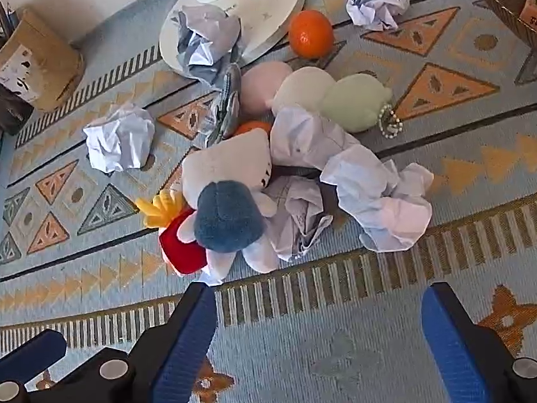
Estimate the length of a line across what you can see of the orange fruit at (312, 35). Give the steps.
True size ≈ 3.6 cm
Edge pixels: (287, 35), (334, 35)
Size in the image = 334 - 287 = 47 px
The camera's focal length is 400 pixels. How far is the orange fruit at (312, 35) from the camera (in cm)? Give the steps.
Depth = focal length · true size / size in the image = 400 · 3.6 / 47 = 30.6 cm
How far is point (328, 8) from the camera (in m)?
0.329
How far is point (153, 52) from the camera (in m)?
0.390
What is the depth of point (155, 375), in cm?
7.5
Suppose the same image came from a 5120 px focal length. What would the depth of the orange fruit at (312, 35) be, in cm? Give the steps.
Depth = focal length · true size / size in the image = 5120 · 3.6 / 47 = 392.2 cm
